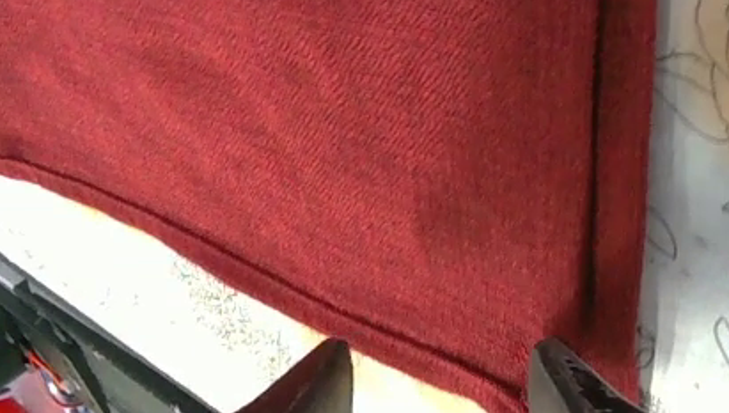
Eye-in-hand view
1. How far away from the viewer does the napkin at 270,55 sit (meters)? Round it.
0.16 meters
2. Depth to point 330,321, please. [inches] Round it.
8 inches
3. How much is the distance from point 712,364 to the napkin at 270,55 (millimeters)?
104 millimeters
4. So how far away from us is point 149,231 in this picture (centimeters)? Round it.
26 centimeters
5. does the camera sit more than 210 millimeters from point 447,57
nope
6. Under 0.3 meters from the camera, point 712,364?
yep
